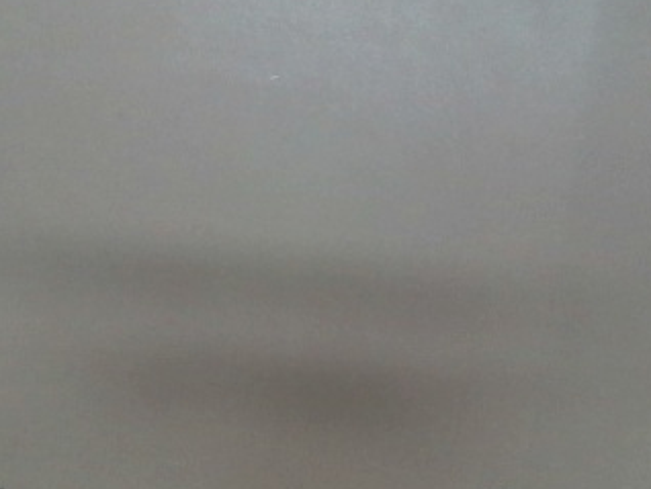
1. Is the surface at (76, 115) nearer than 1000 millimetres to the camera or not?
Yes
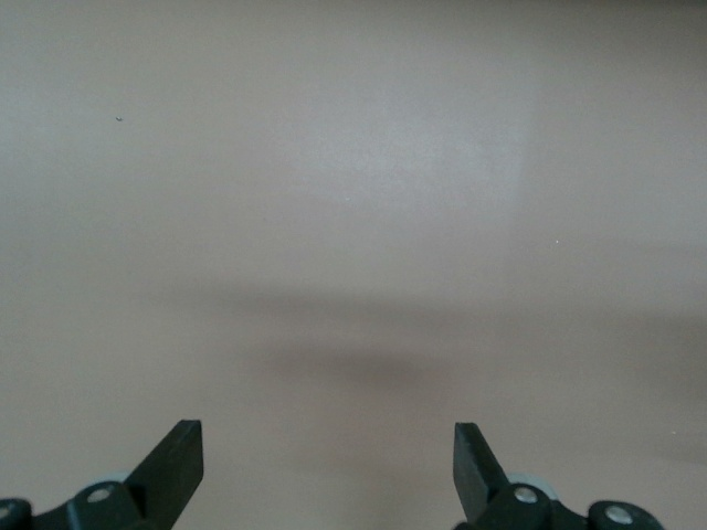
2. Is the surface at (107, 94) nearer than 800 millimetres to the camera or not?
Yes
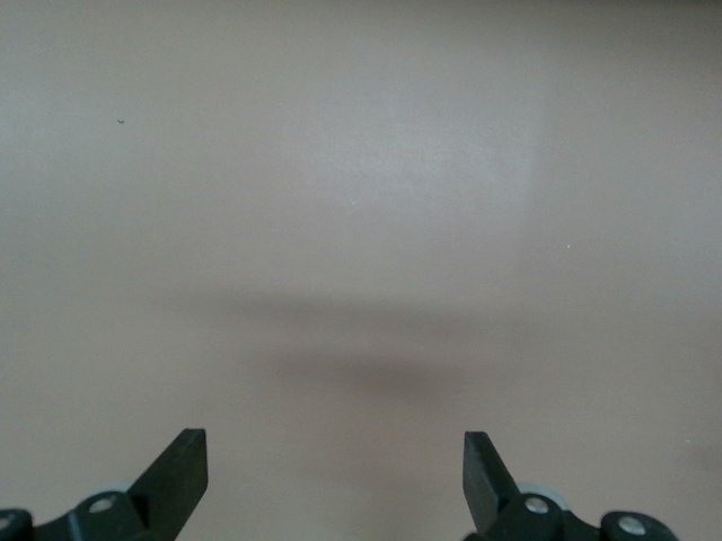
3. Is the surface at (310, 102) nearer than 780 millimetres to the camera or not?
Yes
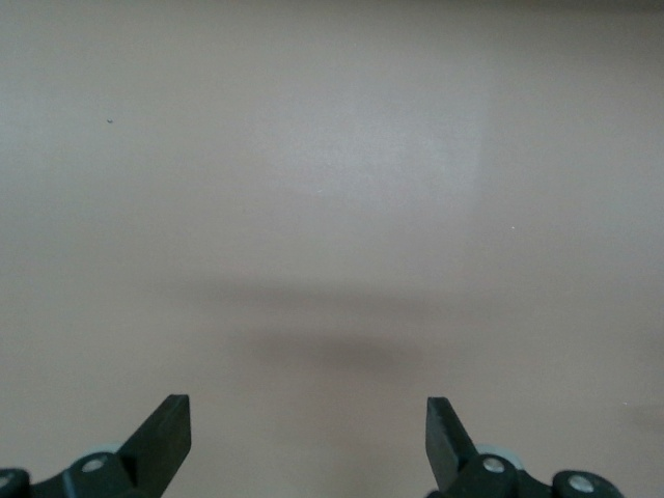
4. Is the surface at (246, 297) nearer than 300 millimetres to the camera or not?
No
